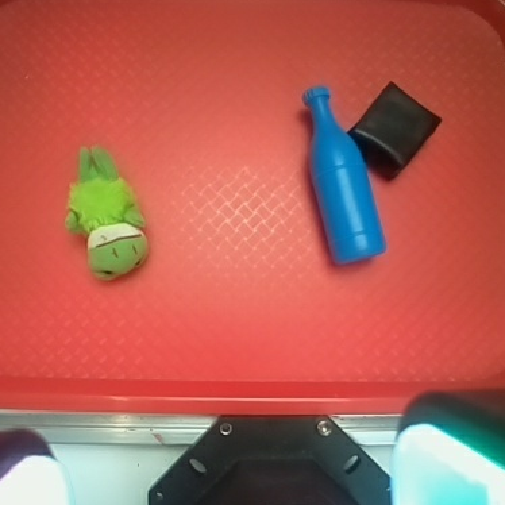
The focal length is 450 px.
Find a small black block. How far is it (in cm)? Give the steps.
Location: (394, 128)
Endpoints: (367, 161), (415, 102)
Span in pixels = √((415 - 367)² + (161 - 102)²) = 76 px
Real span ≈ 4.5 cm
Depth = focal length · real span / span in pixels = 450 · 4.5 / 76 = 26.6 cm
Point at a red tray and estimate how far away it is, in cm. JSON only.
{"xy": [234, 336], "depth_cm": 28.4}
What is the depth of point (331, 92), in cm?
29.3
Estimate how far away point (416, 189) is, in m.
0.292
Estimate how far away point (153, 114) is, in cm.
29.0
